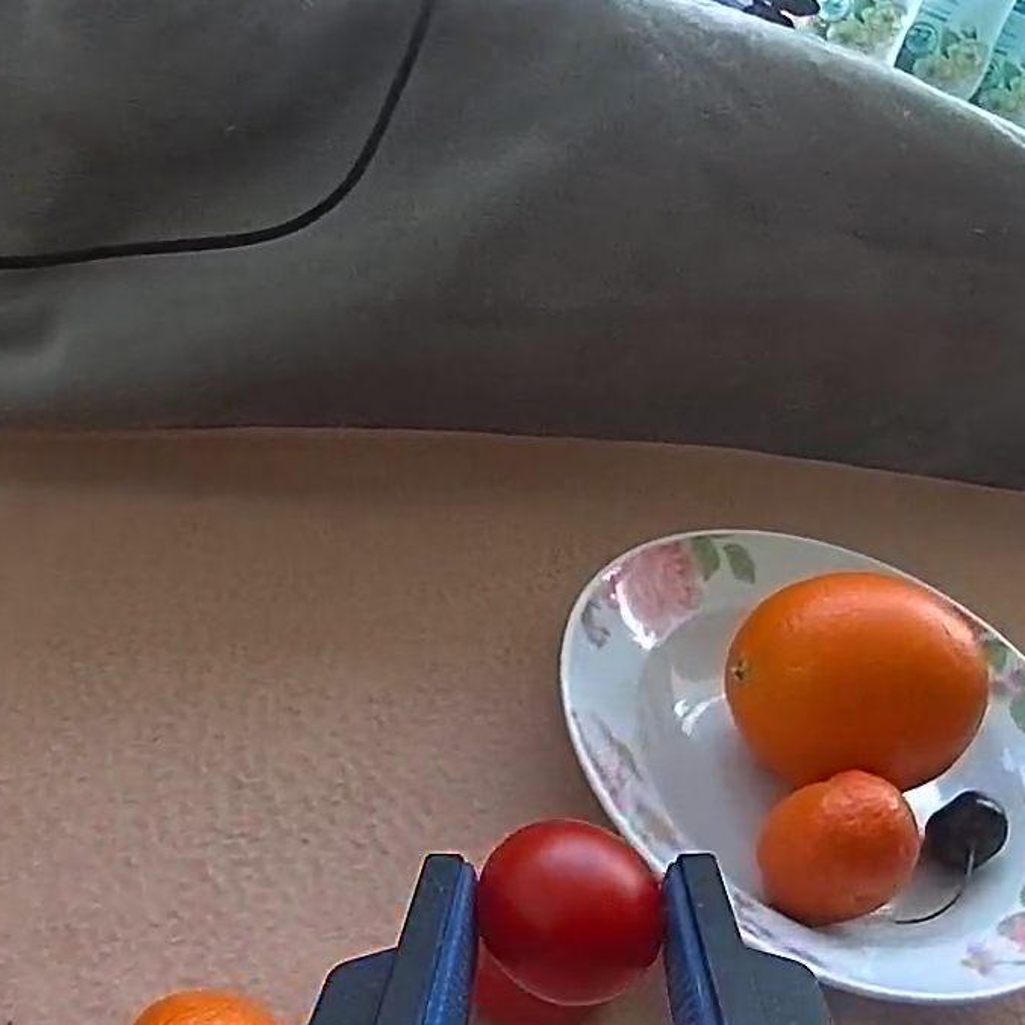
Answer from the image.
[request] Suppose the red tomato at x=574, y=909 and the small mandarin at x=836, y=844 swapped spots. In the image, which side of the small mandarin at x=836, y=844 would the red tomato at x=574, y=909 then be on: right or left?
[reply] right
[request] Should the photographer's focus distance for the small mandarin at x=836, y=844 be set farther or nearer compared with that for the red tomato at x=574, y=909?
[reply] farther
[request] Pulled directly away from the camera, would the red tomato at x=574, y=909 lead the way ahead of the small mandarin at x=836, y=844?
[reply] no
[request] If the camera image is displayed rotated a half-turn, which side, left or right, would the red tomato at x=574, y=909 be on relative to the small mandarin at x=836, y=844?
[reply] right
